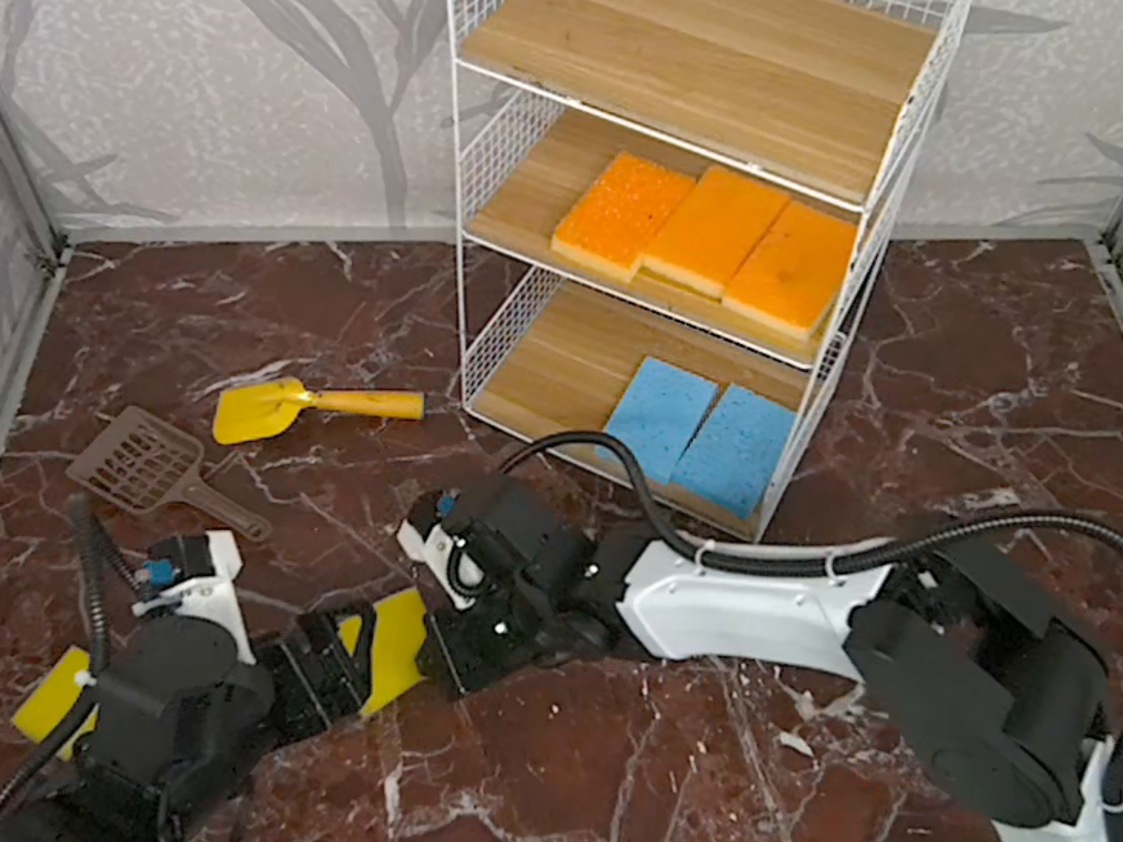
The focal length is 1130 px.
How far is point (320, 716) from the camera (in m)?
0.682
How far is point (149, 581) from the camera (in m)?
0.676
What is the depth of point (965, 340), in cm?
115.5
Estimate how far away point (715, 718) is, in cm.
90.1
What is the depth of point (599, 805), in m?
0.861
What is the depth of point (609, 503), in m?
1.026
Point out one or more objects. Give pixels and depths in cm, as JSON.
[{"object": "brown slotted litter scoop", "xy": [139, 458], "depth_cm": 105.4}, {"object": "yellow plastic scoop", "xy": [257, 407], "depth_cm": 107.7}]
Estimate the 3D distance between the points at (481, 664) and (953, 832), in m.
0.377
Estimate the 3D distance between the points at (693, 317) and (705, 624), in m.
0.267
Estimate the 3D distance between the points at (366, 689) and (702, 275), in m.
0.379
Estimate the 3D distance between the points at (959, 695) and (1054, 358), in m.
0.721
